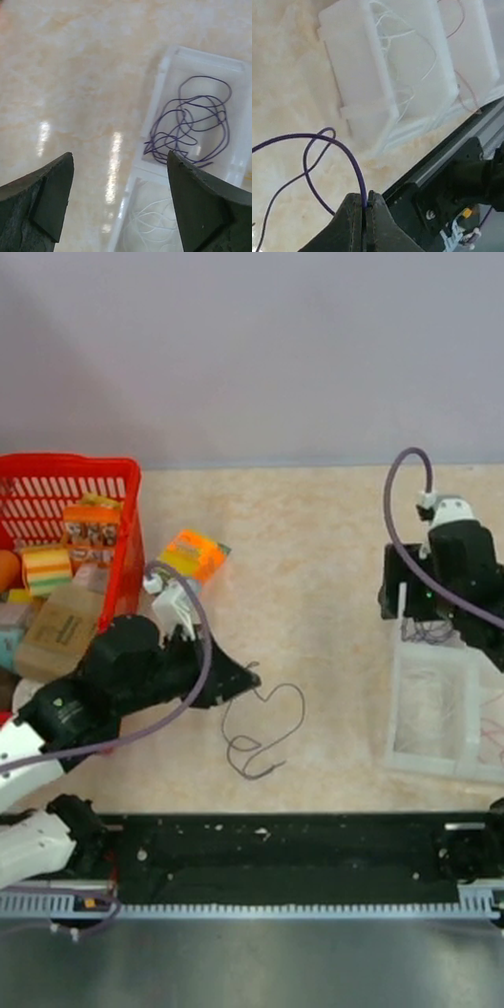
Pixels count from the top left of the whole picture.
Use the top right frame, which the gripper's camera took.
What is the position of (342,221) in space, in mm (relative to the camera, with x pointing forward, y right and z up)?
(108, -11, -28)

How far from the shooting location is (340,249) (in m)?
0.086

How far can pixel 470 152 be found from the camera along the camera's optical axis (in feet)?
1.994

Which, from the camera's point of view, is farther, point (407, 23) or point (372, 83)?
point (407, 23)

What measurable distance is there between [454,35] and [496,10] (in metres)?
0.125

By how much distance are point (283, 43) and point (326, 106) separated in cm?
7.9

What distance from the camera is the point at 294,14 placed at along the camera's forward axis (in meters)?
0.399

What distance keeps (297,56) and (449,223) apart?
325mm

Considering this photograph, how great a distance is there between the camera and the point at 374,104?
0.385m

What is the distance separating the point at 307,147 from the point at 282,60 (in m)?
0.092

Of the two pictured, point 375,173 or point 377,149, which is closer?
point 377,149

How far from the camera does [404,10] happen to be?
17.75 inches

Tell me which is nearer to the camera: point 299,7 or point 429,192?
point 299,7

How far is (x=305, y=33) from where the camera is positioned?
40.6 cm

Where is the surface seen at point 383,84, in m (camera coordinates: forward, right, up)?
(0.372, 0.005, 0.040)

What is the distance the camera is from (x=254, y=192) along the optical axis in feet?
1.110

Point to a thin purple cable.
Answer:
(351, 159)

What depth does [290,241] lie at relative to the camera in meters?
0.358
